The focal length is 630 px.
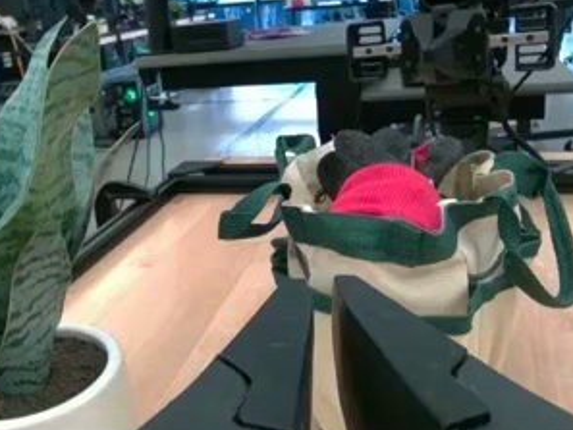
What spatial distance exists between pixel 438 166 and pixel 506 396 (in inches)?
12.40

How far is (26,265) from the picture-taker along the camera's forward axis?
26.2cm

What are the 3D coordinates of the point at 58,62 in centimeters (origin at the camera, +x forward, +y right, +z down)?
(21.6, -8.1, -5.4)

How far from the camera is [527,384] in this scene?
1.296 ft

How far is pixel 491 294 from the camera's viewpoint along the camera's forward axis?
29.9 cm

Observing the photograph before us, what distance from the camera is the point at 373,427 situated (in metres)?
0.083

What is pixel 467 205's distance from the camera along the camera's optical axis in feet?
0.973

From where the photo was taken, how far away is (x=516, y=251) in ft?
1.022

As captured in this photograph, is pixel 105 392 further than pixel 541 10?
No

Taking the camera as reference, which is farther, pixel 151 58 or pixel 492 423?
pixel 151 58

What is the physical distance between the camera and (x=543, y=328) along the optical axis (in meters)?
0.454

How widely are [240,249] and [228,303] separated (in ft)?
0.367

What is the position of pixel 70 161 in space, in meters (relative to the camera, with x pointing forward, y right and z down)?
(0.264, -0.093, -0.023)

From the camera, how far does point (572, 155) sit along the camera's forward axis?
812 millimetres

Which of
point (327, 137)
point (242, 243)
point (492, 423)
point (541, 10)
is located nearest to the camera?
point (492, 423)

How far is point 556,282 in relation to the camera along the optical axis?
518mm

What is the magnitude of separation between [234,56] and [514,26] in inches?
25.84

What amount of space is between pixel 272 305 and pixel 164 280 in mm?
493

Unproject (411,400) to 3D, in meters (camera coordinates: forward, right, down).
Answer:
(0.068, 0.013, 0.020)

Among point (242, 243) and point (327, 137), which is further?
point (327, 137)

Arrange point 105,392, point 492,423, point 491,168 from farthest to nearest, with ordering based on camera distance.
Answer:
point 491,168, point 105,392, point 492,423

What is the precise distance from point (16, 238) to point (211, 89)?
0.962 meters

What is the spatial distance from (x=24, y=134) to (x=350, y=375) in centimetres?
24.5
